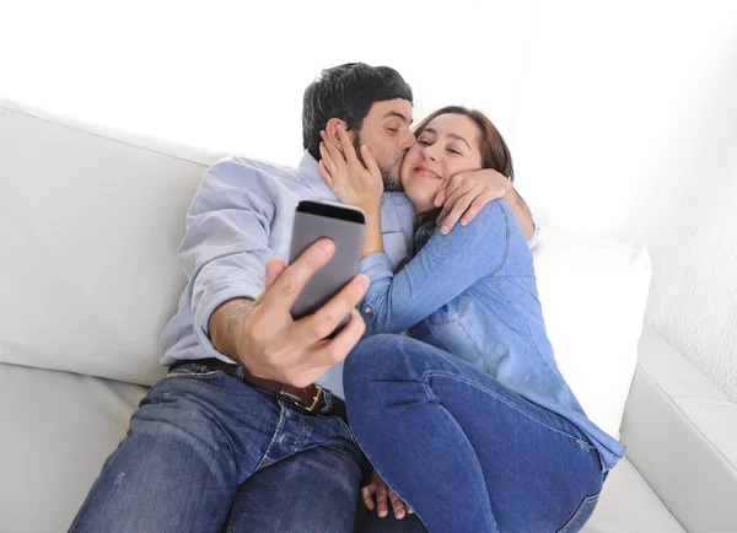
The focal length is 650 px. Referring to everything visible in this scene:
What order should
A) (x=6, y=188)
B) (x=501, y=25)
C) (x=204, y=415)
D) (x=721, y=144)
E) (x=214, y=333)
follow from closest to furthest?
(x=214, y=333) → (x=204, y=415) → (x=6, y=188) → (x=721, y=144) → (x=501, y=25)

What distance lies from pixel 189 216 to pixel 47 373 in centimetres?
45

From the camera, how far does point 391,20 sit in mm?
1708

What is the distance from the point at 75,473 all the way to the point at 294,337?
2.03 feet

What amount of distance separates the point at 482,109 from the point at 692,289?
2.43ft

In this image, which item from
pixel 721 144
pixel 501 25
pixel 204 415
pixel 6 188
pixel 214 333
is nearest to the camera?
pixel 214 333

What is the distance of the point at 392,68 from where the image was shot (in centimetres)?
167

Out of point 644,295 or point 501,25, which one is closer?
point 644,295

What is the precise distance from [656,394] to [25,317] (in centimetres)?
128

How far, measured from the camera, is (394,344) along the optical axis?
98 centimetres

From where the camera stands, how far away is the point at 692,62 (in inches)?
62.4

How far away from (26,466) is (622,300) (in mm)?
1157

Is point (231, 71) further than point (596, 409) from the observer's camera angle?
Yes

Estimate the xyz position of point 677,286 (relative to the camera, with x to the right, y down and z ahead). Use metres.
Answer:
(0.75, 0.05, 1.60)

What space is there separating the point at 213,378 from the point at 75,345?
0.34 metres

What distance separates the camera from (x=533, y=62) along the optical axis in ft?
6.12

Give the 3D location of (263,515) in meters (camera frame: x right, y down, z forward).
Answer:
(-0.16, 0.37, 0.97)

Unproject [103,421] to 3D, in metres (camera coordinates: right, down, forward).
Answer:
(-0.48, 0.28, 1.18)

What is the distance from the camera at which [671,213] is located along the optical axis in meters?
1.64

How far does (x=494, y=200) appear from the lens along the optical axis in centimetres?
119

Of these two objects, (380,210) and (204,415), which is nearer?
(204,415)

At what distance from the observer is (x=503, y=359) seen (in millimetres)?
1140

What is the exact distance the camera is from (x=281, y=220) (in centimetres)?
124
